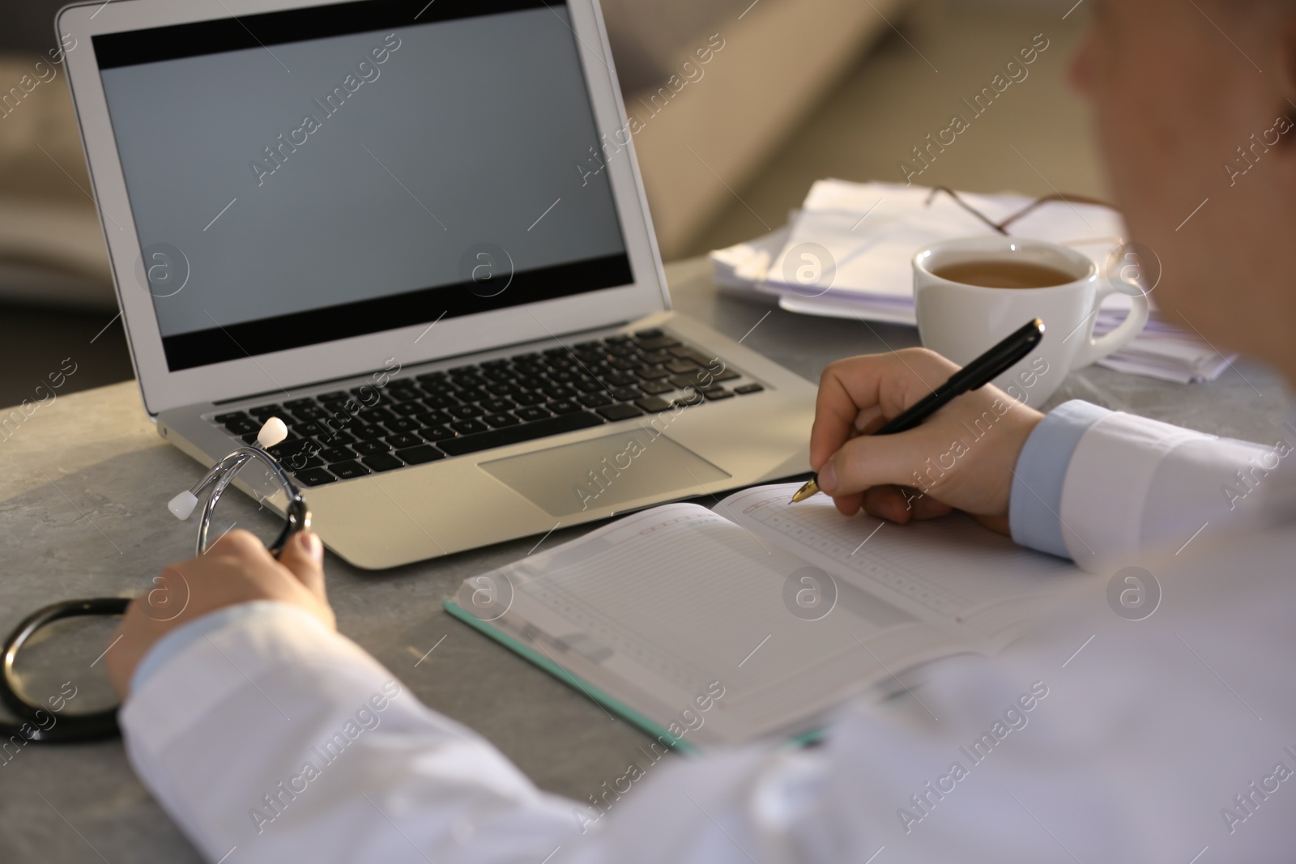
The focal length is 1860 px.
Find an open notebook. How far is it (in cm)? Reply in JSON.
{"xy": [757, 608], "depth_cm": 74.2}
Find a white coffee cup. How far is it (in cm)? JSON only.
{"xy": [1012, 308], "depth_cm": 93.6}
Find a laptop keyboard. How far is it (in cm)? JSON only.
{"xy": [489, 403], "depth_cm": 93.4}
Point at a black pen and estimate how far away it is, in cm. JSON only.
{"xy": [956, 386], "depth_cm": 82.8}
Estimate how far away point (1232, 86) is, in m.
0.566
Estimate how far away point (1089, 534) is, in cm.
78.9
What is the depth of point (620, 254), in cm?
103.5
